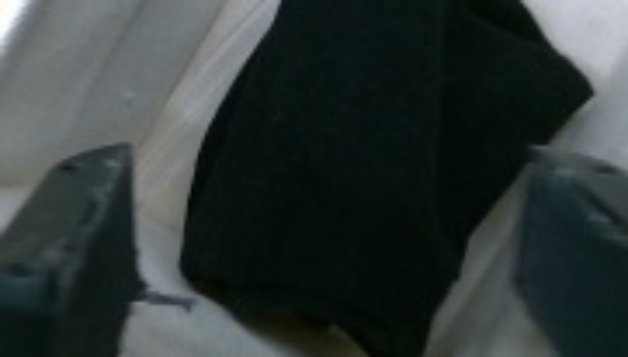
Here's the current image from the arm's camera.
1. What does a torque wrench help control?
It helps control how tightly a bolt or nut is turned.
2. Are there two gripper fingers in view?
Yes, one shows at the left edge and one at the right edge.
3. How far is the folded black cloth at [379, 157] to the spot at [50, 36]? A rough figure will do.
6 cm or so.
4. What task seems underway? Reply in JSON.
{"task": "picking up or placing a piece of black fabric"}
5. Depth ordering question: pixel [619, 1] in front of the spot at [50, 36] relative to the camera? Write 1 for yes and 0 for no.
0
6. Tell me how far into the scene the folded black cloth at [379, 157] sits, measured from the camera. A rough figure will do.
Roughly 14 cm.
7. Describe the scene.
A piece of black fabric lies on a pale, whitish surface with some folds or ridges. Two dark gripper fingers reach in from the left and right edges, on either side of the fabric. The picture is rather blurry.
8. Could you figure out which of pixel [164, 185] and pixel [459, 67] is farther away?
Pixel [164, 185] is the more distant one.
